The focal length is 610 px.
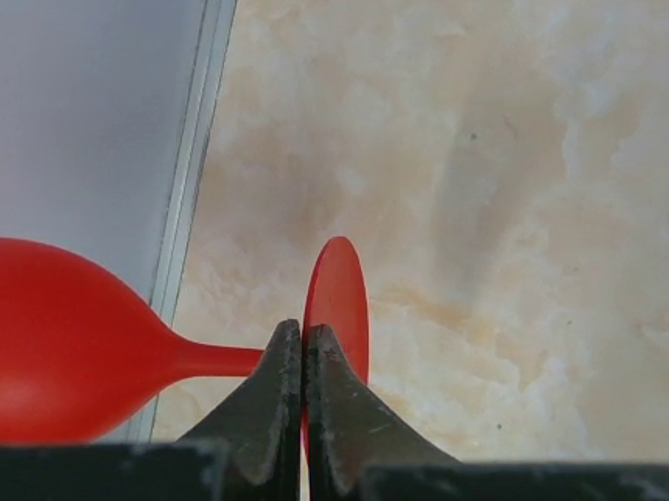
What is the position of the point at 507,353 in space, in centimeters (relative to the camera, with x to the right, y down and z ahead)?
(7.0, 4.2, 24.8)

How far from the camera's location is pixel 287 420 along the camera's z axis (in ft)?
0.289

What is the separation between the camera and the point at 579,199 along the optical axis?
0.740ft

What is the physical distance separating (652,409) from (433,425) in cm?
8.8

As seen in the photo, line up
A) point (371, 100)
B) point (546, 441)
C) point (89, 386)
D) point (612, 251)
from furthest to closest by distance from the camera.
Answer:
point (371, 100)
point (546, 441)
point (612, 251)
point (89, 386)

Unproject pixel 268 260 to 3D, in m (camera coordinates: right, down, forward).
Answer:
(-0.034, 0.005, 0.311)

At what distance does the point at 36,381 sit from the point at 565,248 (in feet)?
0.610

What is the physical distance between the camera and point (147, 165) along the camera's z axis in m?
0.359

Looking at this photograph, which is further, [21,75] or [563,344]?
[21,75]

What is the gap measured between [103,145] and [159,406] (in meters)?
0.164

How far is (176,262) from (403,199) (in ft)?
0.513

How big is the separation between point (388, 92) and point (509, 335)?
113 mm

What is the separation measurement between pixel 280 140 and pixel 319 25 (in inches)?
2.21

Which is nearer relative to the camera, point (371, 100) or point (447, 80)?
point (447, 80)

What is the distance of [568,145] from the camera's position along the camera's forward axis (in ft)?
0.739

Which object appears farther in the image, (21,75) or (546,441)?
(21,75)

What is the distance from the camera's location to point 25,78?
29.0cm

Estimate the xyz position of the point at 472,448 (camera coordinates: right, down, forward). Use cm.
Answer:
(5.9, 8.5, 26.2)

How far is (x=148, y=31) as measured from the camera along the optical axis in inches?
13.02

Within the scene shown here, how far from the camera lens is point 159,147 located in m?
0.353

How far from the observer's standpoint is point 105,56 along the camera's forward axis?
31.8 cm

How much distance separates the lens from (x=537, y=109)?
229 mm

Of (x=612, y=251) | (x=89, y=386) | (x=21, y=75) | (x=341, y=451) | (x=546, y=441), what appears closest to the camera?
(x=341, y=451)
